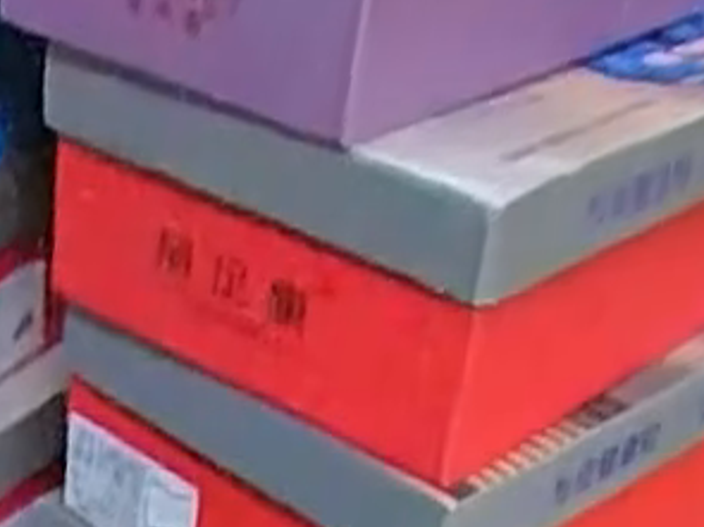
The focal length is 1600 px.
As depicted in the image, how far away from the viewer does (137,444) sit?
674 millimetres

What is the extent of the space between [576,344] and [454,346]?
0.08 m

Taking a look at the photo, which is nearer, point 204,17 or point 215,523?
point 204,17

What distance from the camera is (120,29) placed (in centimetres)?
60.0

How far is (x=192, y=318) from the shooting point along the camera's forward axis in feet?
2.05

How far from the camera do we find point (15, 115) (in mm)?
686

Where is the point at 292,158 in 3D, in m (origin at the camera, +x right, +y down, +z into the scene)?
(-0.021, -0.036, 0.558)

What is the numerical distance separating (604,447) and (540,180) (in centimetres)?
13.3

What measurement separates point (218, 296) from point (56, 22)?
125mm

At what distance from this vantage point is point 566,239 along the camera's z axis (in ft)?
1.85

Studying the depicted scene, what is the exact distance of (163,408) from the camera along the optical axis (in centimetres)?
65.3

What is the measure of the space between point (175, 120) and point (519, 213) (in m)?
0.15

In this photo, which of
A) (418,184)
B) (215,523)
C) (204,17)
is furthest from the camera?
(215,523)

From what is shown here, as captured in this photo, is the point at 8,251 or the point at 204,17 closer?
the point at 204,17

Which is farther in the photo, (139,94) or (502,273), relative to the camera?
(139,94)

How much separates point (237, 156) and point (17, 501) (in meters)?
0.24

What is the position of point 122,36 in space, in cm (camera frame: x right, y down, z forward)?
(-8.6, -8.6, 60.2)

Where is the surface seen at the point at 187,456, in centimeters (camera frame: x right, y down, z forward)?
(-6.7, 7.9, 64.9)

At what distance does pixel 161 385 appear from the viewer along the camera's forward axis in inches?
25.68

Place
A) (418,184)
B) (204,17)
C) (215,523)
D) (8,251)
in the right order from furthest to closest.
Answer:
(8,251), (215,523), (204,17), (418,184)

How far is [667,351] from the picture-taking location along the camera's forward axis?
26.81 inches

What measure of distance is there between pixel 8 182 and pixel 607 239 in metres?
0.27

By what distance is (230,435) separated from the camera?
62.6cm
